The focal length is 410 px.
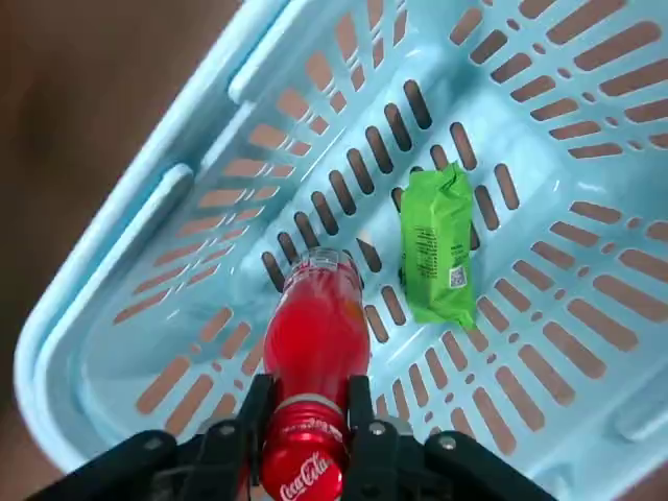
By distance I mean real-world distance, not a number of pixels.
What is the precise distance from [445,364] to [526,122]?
0.608 ft

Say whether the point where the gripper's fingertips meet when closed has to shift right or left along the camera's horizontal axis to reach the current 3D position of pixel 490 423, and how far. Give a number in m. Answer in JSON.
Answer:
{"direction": "right", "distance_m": 0.095}

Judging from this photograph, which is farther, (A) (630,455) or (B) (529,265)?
(B) (529,265)

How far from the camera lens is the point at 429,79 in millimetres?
298

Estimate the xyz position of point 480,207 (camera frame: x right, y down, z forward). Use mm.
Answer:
(114, -36, 318)

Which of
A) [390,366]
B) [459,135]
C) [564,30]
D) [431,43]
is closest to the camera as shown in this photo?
[564,30]

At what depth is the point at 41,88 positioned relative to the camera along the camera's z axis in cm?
31.8

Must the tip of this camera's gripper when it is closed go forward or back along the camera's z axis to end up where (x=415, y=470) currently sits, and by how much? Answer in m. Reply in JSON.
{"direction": "back", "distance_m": 0.057}

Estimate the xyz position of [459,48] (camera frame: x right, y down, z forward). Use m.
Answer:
(0.084, -0.139, 0.273)

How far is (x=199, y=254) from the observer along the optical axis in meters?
0.25

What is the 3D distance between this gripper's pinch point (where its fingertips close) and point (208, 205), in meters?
0.10

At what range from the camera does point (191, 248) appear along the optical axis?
225 mm

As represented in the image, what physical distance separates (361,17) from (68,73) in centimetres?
26.2

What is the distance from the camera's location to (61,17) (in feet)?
1.00

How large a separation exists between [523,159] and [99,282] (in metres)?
0.29

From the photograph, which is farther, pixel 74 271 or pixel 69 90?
pixel 69 90

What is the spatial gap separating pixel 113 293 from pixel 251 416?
98 millimetres

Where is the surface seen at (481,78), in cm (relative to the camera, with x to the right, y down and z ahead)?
(10.4, -12.4, 28.6)

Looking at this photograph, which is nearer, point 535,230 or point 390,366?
point 535,230

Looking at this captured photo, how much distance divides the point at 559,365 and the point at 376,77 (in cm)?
21.6

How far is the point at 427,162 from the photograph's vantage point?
312 millimetres

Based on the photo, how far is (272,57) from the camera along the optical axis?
0.14 meters

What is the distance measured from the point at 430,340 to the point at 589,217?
0.15 m

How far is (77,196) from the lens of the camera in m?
0.34

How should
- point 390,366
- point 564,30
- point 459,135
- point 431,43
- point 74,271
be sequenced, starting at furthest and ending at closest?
1. point 390,366
2. point 459,135
3. point 431,43
4. point 564,30
5. point 74,271

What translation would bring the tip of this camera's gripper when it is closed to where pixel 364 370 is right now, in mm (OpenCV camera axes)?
(21, -6, 12)

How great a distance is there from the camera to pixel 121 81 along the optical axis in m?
0.31
